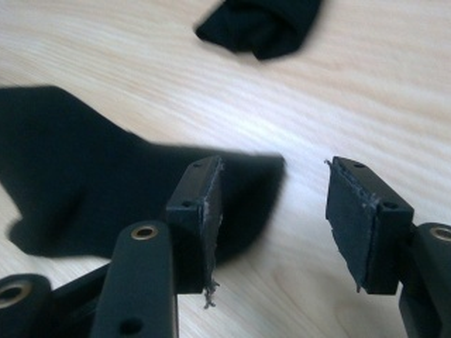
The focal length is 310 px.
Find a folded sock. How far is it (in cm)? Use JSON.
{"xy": [264, 24], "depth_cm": 20.6}
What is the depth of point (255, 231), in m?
0.155
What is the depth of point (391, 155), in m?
0.160
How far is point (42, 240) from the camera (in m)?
0.177
